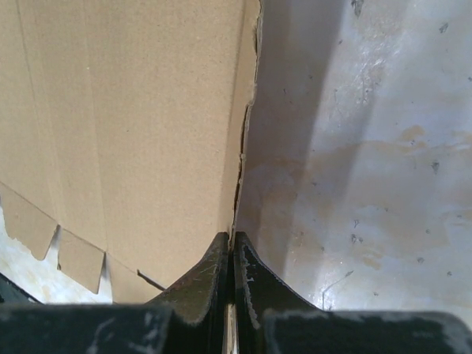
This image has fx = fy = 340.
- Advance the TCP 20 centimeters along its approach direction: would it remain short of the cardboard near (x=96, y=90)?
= No
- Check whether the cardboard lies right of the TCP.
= No
